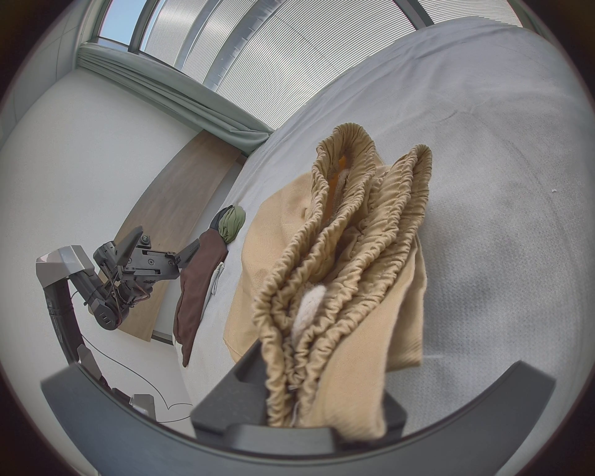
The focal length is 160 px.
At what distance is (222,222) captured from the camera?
0.488m

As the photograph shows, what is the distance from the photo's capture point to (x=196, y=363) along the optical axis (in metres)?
0.278

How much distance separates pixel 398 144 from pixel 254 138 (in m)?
1.230

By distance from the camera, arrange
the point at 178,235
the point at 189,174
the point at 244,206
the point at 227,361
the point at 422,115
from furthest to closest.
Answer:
1. the point at 189,174
2. the point at 178,235
3. the point at 244,206
4. the point at 227,361
5. the point at 422,115

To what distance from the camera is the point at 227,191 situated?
3.630 ft

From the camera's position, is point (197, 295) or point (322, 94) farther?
point (322, 94)

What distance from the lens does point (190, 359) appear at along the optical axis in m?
0.315

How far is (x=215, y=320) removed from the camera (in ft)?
0.939

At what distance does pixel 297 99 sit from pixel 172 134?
0.987 meters

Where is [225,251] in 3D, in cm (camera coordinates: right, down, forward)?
(-19.9, 3.6, 42.9)

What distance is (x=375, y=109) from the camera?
0.209m

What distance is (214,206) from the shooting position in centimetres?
101.1

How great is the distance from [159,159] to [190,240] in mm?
637

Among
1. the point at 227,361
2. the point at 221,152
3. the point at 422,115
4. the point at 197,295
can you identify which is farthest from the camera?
the point at 221,152

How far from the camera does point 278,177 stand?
38.7cm

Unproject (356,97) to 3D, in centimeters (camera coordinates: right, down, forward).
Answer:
(14.2, -33.1, 28.8)

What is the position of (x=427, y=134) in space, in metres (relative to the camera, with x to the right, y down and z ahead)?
(0.132, -0.105, 0.115)

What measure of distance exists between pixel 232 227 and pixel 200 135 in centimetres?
115.5

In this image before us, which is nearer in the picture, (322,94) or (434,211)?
(434,211)

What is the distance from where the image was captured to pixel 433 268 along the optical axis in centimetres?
8.1

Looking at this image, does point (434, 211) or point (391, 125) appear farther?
point (391, 125)

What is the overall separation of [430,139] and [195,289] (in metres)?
0.560

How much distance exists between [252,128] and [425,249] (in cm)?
135.9
